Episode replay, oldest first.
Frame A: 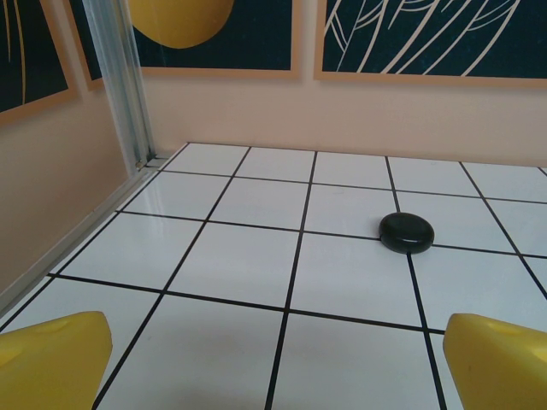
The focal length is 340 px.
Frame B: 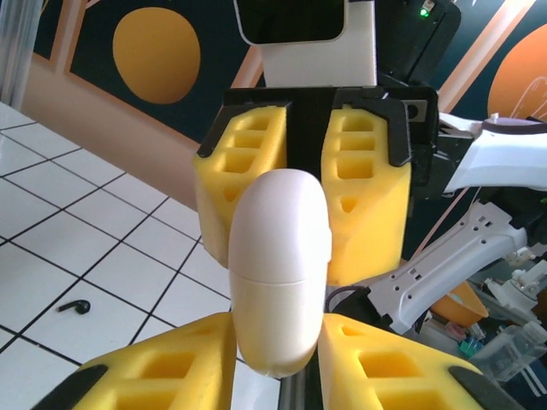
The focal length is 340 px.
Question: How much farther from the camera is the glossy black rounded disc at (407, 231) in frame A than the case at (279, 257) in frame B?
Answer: 240 millimetres

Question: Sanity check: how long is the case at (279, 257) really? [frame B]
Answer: 49 millimetres

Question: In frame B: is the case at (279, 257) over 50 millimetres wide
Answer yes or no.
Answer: no

